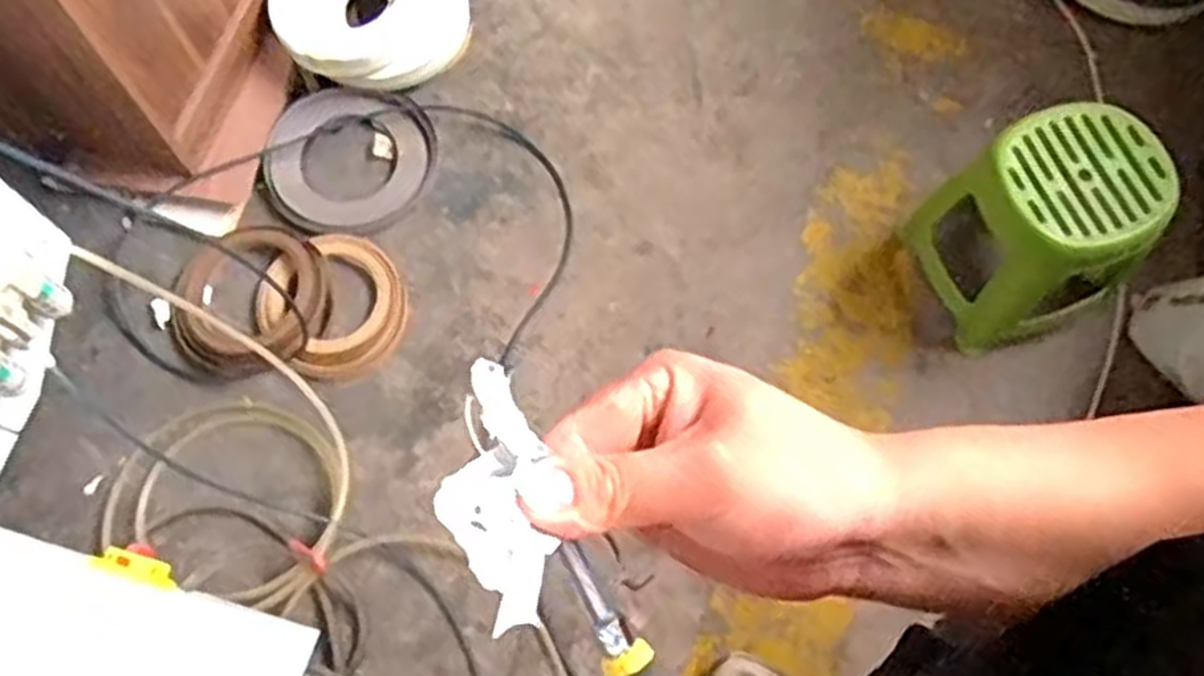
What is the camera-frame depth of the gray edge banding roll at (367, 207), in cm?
175.3
